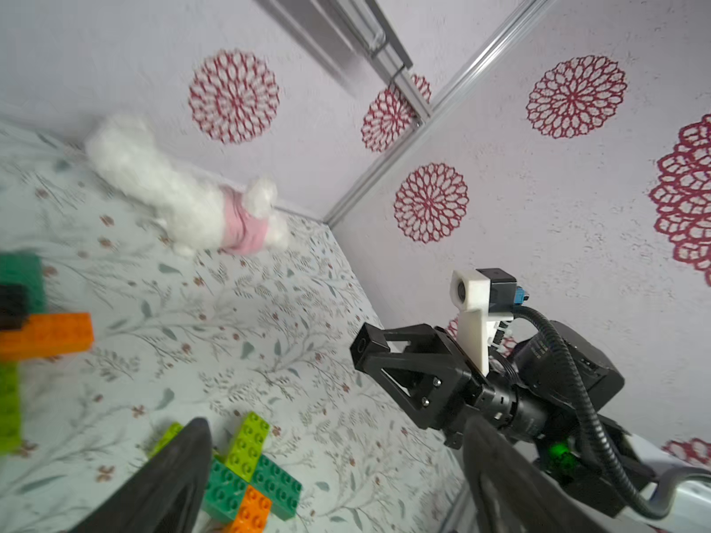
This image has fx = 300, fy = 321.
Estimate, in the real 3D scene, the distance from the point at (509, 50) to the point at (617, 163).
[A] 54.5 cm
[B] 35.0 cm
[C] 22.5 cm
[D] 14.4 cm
B
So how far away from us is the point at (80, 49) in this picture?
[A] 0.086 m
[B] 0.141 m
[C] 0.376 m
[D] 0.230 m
C
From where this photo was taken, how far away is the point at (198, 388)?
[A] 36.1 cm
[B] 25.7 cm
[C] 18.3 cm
A
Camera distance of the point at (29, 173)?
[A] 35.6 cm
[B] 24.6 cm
A
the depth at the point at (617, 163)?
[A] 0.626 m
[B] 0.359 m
A
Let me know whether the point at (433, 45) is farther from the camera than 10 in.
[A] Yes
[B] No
A
